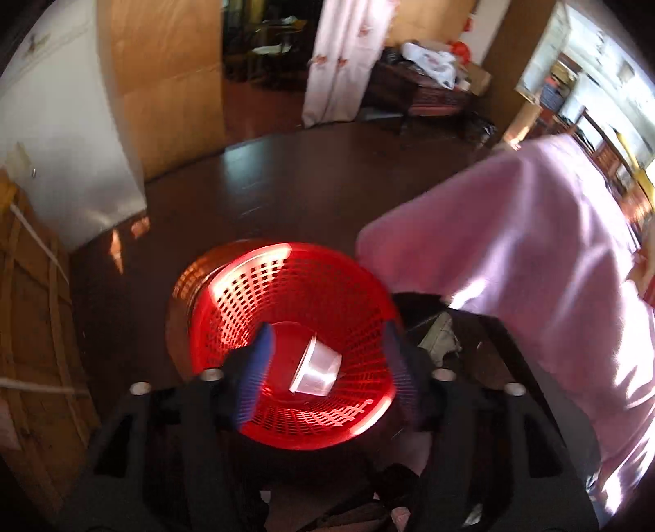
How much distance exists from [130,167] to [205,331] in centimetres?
96.3

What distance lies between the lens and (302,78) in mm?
2175

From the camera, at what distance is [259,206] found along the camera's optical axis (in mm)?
1038

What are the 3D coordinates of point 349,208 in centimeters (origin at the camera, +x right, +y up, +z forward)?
(9.6, 24.1, 111.7)

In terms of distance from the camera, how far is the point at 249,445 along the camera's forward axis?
1.819 feet

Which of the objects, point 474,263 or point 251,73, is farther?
point 251,73

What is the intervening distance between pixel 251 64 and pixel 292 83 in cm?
57.8

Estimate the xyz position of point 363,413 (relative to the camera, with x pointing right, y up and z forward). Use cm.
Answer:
(3.3, -14.2, 20.4)

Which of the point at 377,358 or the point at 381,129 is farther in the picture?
the point at 381,129

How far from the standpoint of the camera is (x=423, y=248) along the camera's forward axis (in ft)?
0.643

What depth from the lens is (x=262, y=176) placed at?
1.149m

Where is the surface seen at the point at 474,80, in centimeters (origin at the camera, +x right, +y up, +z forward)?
(125.4, 155.2, 146.8)

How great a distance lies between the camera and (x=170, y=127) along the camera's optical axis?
3.208ft

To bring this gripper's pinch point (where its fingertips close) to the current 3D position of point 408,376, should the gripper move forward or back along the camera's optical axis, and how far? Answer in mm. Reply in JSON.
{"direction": "back", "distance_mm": 53}

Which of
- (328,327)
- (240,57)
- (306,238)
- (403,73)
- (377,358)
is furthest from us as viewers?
(240,57)

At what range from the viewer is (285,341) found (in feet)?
1.168

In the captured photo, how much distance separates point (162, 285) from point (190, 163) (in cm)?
76.1

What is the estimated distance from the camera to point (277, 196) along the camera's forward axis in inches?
42.88

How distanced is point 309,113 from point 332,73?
336 mm

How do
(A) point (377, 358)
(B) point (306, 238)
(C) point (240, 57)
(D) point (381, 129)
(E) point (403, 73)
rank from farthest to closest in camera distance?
(C) point (240, 57) → (D) point (381, 129) → (E) point (403, 73) → (B) point (306, 238) → (A) point (377, 358)

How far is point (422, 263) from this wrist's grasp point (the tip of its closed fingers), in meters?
0.109

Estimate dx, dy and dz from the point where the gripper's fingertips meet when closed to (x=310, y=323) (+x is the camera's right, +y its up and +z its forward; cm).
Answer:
(-2.7, -5.7, 23.8)

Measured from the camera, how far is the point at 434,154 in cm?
151.2

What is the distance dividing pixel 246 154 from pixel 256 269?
1.201 m

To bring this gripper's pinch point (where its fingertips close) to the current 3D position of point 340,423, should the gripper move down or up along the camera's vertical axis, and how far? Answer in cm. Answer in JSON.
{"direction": "down", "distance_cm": 11.7}

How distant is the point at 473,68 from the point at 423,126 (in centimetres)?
79.7

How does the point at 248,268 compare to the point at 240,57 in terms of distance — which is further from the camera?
the point at 240,57
